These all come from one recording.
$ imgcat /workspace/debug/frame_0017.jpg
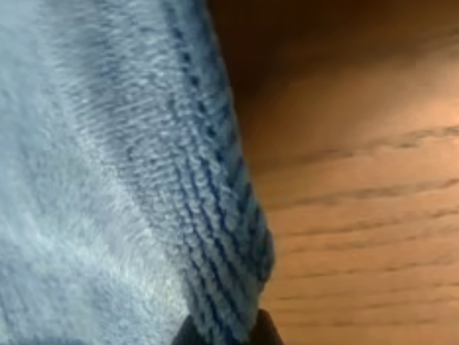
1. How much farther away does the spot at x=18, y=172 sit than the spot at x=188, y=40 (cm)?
7.3 cm.
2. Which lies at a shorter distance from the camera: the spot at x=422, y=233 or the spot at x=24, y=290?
The spot at x=422, y=233.
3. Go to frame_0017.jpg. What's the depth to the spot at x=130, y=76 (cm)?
12.6 cm.
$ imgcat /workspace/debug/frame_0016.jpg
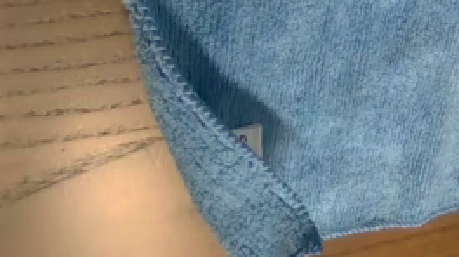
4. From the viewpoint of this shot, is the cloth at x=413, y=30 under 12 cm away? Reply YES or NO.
NO.
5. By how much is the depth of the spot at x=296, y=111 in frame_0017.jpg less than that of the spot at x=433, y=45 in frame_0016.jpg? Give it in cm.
8.5 cm.
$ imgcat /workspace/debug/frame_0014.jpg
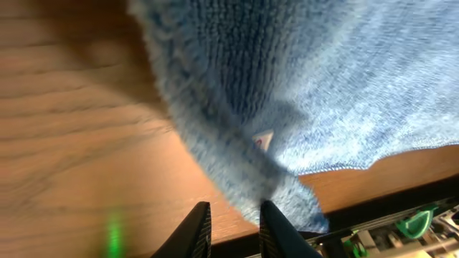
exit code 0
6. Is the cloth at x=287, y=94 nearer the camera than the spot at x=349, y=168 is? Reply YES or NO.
YES.
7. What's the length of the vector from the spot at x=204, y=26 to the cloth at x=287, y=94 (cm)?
4.3 cm.
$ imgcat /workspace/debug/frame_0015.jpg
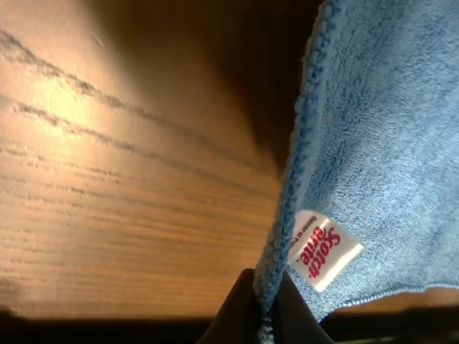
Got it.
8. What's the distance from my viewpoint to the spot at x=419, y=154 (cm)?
10.9 cm.
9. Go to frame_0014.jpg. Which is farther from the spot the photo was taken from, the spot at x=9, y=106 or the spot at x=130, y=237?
The spot at x=130, y=237.
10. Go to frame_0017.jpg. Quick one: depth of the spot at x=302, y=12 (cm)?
11.4 cm.
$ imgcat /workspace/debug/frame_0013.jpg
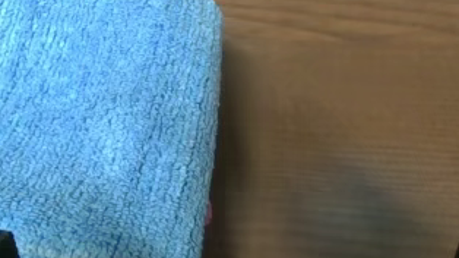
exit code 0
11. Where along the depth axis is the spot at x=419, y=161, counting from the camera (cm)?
24.9 cm.
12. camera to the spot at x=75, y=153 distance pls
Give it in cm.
17.2 cm.
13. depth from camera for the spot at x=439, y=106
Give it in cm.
27.0 cm.
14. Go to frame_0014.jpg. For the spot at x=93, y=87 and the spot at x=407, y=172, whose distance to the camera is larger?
The spot at x=407, y=172.
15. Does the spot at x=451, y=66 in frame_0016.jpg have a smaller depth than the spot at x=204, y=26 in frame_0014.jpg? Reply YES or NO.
NO.
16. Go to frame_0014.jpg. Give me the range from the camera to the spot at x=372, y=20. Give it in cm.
7.6 cm.
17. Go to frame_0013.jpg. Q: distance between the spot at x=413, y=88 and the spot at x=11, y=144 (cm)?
21.7 cm.
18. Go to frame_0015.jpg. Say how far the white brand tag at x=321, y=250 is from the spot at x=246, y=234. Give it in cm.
3.8 cm.
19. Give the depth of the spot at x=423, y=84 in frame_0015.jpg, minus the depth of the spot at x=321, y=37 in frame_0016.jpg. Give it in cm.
-10.7 cm.
